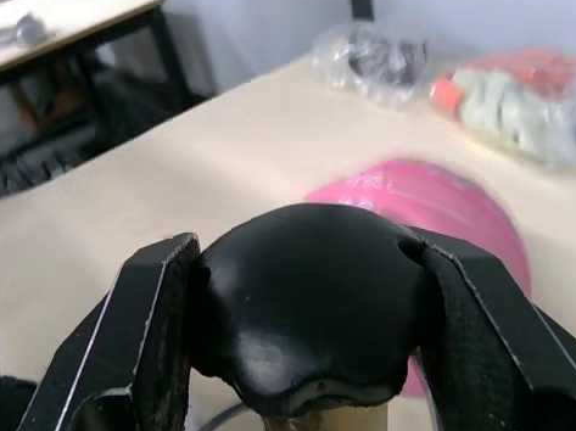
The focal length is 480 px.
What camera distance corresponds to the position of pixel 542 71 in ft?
1.990

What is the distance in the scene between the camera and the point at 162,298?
2.80 inches

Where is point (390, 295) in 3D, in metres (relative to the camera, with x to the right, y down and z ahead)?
(0.016, 0.013, 0.077)

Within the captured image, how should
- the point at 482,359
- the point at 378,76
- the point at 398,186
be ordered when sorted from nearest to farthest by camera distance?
the point at 482,359, the point at 398,186, the point at 378,76

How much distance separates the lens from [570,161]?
527 millimetres

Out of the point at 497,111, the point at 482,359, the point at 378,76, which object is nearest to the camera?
the point at 482,359

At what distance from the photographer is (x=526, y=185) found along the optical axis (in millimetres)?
533

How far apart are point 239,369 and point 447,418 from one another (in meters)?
0.036

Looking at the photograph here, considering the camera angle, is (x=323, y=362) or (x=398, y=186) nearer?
(x=323, y=362)

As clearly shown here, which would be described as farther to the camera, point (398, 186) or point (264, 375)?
point (398, 186)

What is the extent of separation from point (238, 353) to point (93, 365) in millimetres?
22

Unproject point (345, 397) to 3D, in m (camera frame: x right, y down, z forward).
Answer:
(0.008, 0.026, 0.070)

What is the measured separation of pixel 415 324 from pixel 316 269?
18 mm

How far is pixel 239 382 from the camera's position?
0.072 meters

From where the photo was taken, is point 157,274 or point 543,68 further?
point 543,68

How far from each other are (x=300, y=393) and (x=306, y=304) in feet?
0.043

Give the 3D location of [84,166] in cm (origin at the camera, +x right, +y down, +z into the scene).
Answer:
(-33.7, -8.2, 76.1)

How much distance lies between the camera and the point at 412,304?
0.078 m

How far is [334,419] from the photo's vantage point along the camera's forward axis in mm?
89

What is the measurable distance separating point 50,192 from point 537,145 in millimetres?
666

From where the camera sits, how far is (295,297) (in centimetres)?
7.5

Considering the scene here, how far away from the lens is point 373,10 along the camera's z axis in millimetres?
1030

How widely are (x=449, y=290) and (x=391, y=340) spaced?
0.57 inches
